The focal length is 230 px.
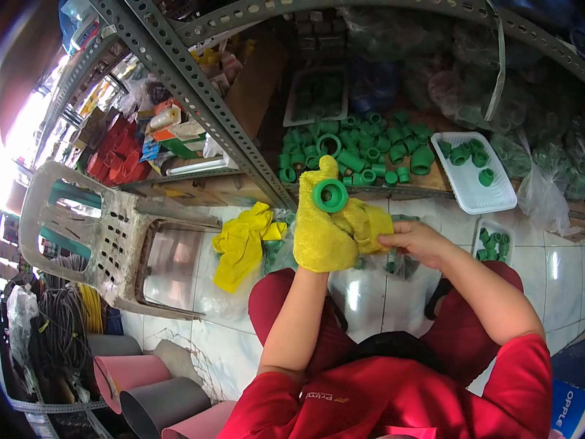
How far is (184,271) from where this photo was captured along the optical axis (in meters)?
1.045

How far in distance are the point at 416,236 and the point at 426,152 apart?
1.137ft

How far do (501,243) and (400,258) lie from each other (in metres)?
0.504

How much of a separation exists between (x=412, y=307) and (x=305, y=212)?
658mm

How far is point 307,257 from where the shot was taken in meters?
0.332

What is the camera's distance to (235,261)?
2.700 ft

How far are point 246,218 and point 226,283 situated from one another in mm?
281

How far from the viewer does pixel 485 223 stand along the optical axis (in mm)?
677

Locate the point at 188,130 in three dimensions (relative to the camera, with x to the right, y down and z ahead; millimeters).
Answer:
(-258, -220, 484)

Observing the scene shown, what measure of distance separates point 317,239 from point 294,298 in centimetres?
10.2

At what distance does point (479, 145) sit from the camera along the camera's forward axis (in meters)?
0.478

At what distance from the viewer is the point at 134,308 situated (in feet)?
1.929

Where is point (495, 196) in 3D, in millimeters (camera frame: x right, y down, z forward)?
(560, -69, 435)

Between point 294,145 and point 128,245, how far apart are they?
609 millimetres

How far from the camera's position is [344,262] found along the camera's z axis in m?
0.358

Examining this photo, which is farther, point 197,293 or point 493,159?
point 197,293

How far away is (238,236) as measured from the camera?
0.796 metres

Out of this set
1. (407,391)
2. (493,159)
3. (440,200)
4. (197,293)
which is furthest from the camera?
(197,293)

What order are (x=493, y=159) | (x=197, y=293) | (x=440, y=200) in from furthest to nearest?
(x=197, y=293)
(x=440, y=200)
(x=493, y=159)

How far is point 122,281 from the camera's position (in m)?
0.533

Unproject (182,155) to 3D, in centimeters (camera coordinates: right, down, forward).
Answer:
(-38.3, -21.9, 69.2)

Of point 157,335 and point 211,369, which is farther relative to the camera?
point 157,335
